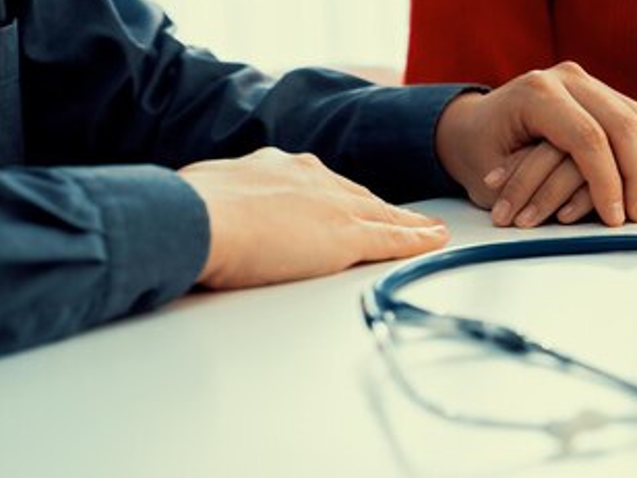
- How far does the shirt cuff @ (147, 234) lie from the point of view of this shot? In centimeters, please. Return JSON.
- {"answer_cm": 141.0}
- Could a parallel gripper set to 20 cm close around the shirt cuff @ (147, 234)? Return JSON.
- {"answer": true}
